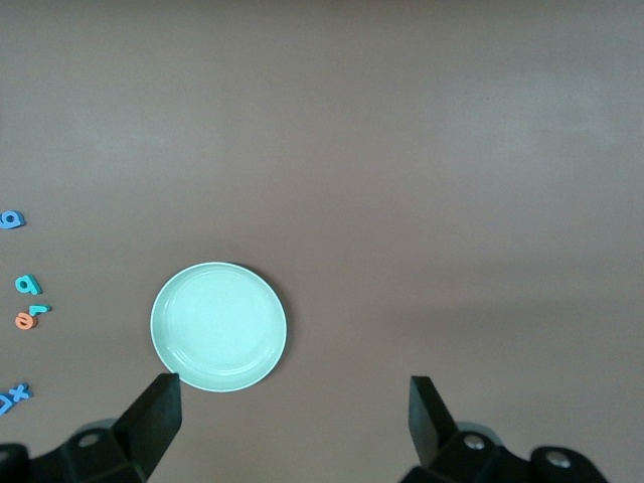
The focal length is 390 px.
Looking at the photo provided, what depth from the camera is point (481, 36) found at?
53.9cm

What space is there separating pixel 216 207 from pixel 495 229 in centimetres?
41.3

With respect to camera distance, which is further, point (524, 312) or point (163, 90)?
point (524, 312)

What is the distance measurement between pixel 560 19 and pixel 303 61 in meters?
0.364

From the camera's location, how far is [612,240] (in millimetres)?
584

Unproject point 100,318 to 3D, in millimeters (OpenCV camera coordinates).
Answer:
(-341, 115, 588)

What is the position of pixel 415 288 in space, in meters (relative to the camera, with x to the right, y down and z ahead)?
(0.137, 0.068, 0.589)

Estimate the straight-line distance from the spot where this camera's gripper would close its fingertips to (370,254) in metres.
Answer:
0.426

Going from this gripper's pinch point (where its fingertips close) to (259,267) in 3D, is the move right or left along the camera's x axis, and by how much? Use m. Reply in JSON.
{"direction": "left", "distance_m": 0.086}

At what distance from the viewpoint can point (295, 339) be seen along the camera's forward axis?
59.7 centimetres

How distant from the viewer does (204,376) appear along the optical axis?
58.9cm

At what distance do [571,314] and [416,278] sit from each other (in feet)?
0.827

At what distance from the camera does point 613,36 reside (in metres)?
0.542

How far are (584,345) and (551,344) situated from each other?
0.171ft

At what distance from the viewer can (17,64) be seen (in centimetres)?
53.3

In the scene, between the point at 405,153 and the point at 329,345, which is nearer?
the point at 405,153

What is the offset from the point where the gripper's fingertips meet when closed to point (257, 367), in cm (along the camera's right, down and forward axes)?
(-9.1, 12.8, 42.2)

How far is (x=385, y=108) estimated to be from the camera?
1.806 ft

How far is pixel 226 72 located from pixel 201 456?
591mm

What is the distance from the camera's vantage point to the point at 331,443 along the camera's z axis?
0.624 meters

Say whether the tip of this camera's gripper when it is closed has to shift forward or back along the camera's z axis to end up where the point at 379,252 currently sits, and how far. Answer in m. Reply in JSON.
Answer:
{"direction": "forward", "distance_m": 0.416}

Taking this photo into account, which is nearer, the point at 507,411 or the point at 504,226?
the point at 504,226

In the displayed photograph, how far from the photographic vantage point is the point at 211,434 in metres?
0.618

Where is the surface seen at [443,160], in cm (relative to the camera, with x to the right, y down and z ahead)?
(17.2, -12.0, 56.3)

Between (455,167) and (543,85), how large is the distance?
0.169 m
